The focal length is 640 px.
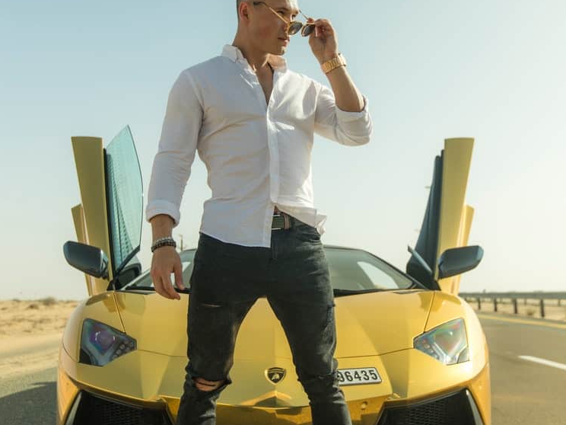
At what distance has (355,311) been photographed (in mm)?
3046

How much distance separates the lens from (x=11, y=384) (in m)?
5.77

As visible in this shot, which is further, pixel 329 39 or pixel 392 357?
pixel 392 357

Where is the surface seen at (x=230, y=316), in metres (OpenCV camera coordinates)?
(-0.16, 0.32, 1.97)

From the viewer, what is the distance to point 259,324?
2.91 meters

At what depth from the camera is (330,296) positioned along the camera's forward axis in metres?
2.07

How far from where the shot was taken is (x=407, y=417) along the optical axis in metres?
2.47

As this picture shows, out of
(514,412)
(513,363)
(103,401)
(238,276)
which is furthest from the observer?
(513,363)

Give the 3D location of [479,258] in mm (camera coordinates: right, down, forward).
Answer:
(1047, 245, 3381)

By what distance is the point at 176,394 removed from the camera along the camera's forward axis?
2400mm

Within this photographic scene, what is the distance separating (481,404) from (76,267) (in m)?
2.02

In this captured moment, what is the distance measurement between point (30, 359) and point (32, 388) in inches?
138

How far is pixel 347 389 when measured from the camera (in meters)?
2.46

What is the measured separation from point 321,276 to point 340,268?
199 centimetres

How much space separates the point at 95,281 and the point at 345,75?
7.36 feet

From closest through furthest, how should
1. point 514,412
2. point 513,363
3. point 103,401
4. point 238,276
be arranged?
1. point 238,276
2. point 103,401
3. point 514,412
4. point 513,363

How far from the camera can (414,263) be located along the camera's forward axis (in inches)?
159

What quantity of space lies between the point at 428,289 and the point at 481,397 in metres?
1.14

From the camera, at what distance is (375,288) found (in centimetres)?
359

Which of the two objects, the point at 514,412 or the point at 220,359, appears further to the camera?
the point at 514,412

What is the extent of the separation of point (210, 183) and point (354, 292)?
1490mm

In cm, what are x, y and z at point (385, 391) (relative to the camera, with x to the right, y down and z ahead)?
(40, 69, 246)

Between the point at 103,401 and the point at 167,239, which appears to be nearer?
the point at 167,239
